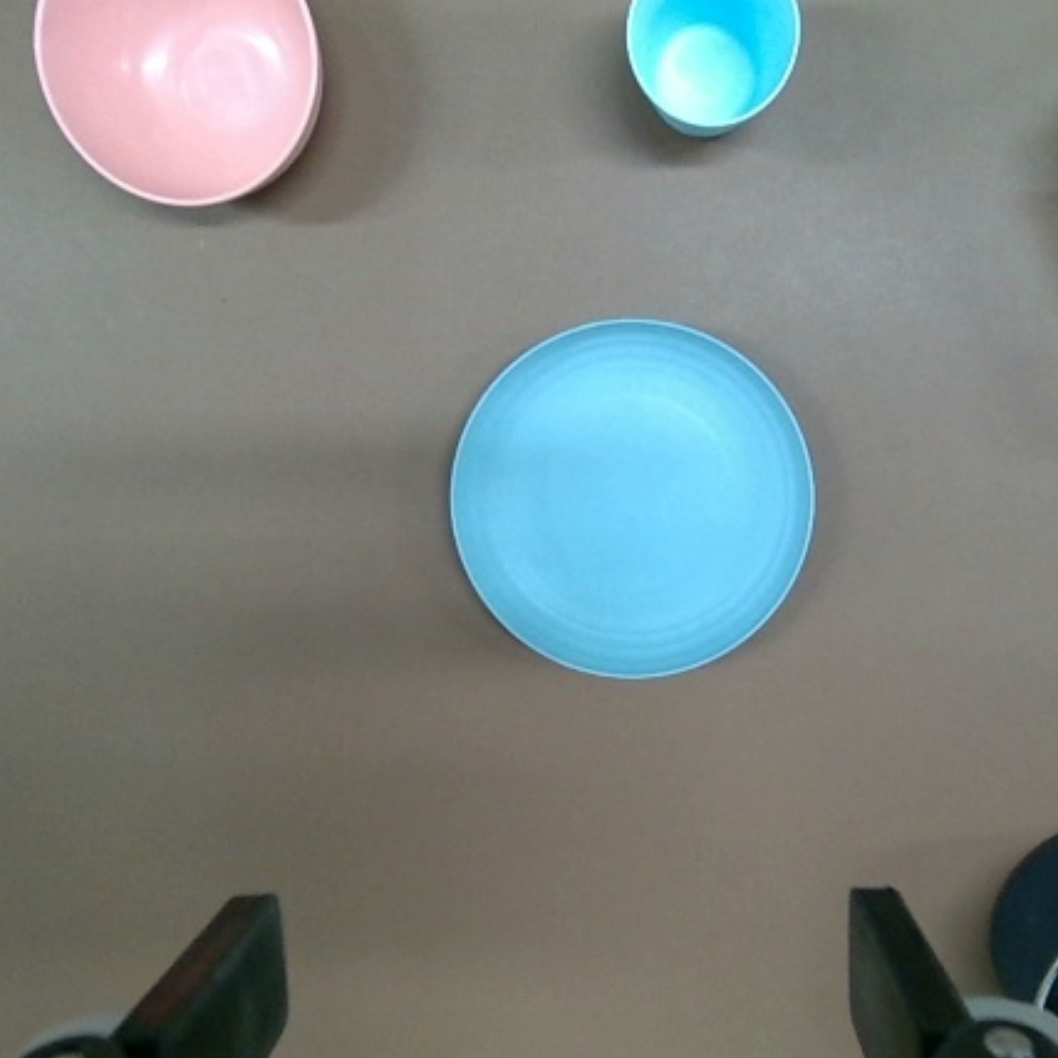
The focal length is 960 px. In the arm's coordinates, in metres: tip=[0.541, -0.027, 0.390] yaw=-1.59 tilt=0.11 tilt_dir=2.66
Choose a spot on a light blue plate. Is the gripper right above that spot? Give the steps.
Light blue plate: pixel (633, 499)
Where the gripper would land: (641, 512)
Gap right in the picture: about -0.004 m
Gap up in the picture: about 0.007 m
Picture right, in the arm's axes = (cos(yaw), sin(yaw)) = (cos(-1.59), sin(-1.59)) = (-0.019, -1.000)
Picture up, in the arm's axes = (-sin(yaw), cos(yaw)) = (1.000, -0.019)
Move = gap right * picture right + gap up * picture up = -0.004 * (-0.019, -1.000) + 0.007 * (1.000, -0.019) = (0.007, 0.004) m
Target = tip + move = (0.541, -0.027) + (0.007, 0.004) = (0.548, -0.023) m
Distance to move = sqrt(0.007^2 + 0.004^2) = 0.008 m
Lined up (within 0.02 m)? 0.008 < 0.02, so yes
